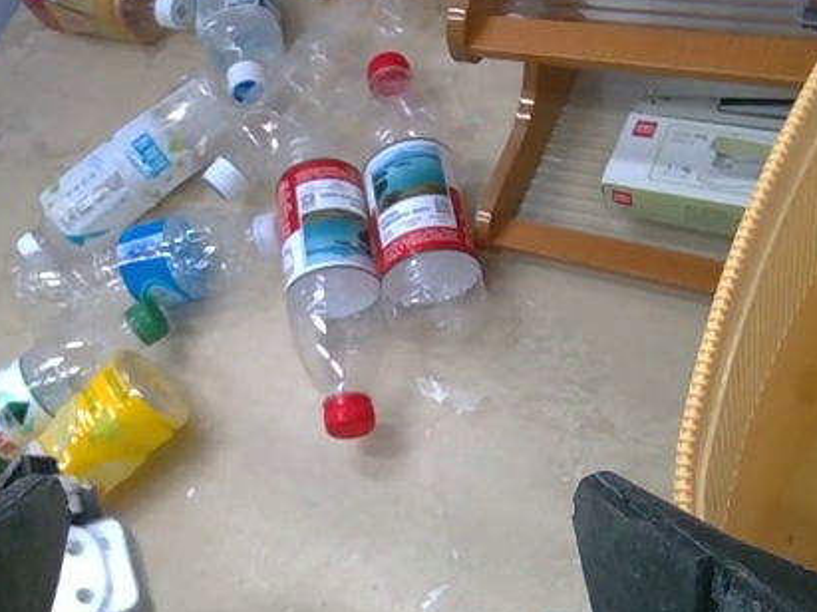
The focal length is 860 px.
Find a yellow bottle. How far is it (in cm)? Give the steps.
Location: (122, 418)
Edges: (81, 391), (148, 456)
Apparent size = sqrt((148 - 81)**2 + (456 - 391)**2) = 93 px
Physical size ~ 6.2 cm
Distance from the camera = focal length * physical size / apparent size = 860 * 6.2 / 93 = 57.3 cm
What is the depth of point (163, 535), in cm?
59.4
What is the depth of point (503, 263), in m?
0.575
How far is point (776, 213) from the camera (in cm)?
21.6
